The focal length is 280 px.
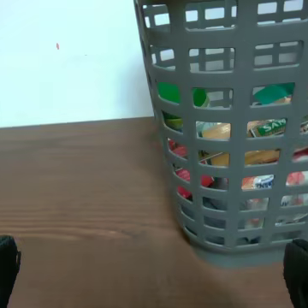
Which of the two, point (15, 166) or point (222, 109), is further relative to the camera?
point (15, 166)

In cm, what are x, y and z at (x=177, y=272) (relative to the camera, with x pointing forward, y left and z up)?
(28.4, -2.4, -12.1)

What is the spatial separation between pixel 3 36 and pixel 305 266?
667 mm

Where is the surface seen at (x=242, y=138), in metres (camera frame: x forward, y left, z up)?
(0.178, -0.057, 0.010)

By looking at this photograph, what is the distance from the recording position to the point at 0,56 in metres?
0.59

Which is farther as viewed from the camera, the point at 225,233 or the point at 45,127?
the point at 45,127

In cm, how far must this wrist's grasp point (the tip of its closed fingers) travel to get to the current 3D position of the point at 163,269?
21.2

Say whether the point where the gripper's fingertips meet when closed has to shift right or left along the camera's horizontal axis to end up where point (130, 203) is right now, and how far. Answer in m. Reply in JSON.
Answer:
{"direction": "left", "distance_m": 0.030}

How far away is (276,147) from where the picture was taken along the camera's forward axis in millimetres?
183

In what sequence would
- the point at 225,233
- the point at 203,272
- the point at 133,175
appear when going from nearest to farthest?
the point at 225,233
the point at 203,272
the point at 133,175

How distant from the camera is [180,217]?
0.28 meters

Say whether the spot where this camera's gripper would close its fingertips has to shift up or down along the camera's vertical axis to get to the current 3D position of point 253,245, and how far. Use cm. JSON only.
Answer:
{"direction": "down", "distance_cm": 5.2}

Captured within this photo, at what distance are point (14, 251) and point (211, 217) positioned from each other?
0.19 metres

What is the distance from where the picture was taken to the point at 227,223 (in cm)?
23.3

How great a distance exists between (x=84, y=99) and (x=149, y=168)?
27.9 cm

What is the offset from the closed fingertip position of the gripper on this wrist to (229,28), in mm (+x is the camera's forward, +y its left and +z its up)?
(45, -40, 97)

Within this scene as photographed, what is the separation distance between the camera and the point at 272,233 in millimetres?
248

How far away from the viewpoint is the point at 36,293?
276 mm

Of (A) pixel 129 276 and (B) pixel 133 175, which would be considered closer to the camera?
(A) pixel 129 276

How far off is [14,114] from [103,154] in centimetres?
29.7

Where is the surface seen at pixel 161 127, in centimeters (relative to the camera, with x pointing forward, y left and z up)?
(21.1, -0.5, 2.0)

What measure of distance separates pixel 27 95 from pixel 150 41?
554 mm

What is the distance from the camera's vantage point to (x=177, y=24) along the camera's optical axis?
14.3 cm

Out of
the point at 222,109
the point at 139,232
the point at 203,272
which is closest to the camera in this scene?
the point at 222,109

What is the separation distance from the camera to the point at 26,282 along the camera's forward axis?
0.939ft

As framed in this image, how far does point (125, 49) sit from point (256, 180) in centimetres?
46.0

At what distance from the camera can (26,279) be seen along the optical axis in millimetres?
290
